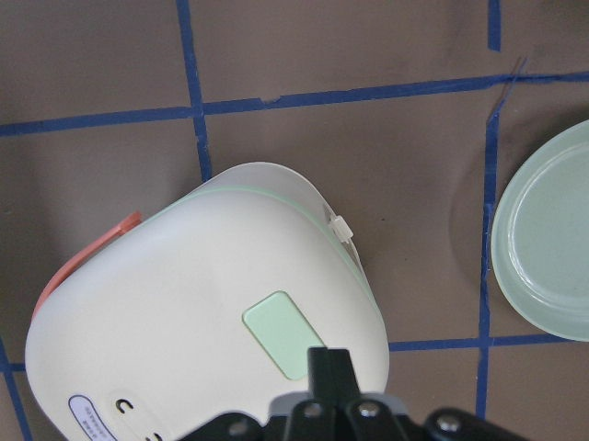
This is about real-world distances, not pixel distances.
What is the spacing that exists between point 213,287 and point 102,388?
0.080 m

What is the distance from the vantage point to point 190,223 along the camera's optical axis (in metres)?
0.204

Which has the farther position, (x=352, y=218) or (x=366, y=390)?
(x=352, y=218)

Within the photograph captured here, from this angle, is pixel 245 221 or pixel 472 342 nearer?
pixel 245 221

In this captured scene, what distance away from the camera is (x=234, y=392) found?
214 mm

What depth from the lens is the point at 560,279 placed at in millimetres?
379

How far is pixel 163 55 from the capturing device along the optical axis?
34.6 centimetres

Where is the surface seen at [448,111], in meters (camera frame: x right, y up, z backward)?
(0.123, 0.088, -0.351)

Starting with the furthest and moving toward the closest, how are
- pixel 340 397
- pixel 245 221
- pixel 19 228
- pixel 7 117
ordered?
pixel 19 228 → pixel 7 117 → pixel 245 221 → pixel 340 397

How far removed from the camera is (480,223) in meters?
0.376

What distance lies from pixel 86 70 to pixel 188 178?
120 mm

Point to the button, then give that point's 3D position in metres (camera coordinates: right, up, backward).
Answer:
(283, 335), at (-0.008, -0.057, -0.206)

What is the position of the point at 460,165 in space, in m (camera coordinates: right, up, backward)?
(0.137, 0.044, -0.362)

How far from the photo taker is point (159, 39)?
34.2 cm

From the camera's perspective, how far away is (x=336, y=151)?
36.3cm

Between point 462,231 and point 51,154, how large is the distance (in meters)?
0.369

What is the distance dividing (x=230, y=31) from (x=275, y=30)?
0.036m

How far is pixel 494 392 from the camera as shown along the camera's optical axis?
1.387ft
